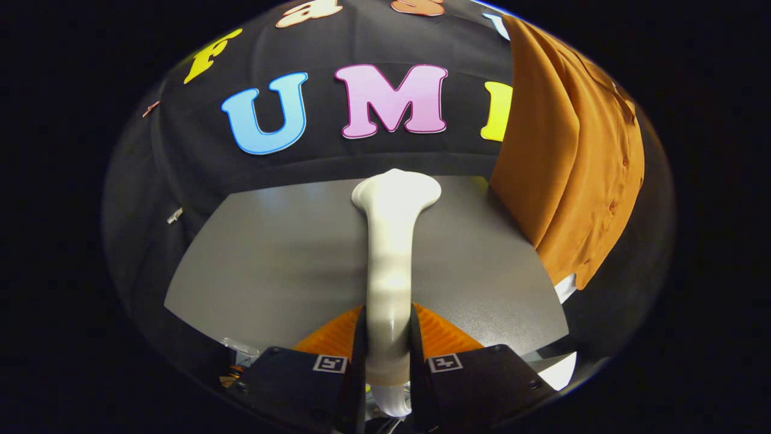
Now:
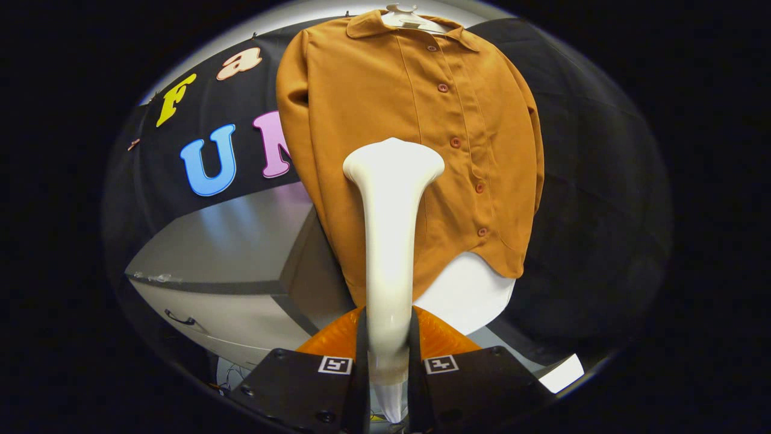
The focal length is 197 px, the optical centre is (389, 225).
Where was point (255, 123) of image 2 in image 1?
[338, 74]
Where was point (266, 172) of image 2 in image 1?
[347, 132]
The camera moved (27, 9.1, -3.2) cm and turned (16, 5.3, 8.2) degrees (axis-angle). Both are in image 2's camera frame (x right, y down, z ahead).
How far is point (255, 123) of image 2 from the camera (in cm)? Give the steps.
Same point in image 1: (338, 74)
Lens distortion: too large to triangulate
Depth by eye ≈ 54.8 cm
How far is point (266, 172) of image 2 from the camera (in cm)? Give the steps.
Same point in image 1: (347, 132)
Lens distortion: too large to triangulate
Depth by eye ≈ 66.5 cm
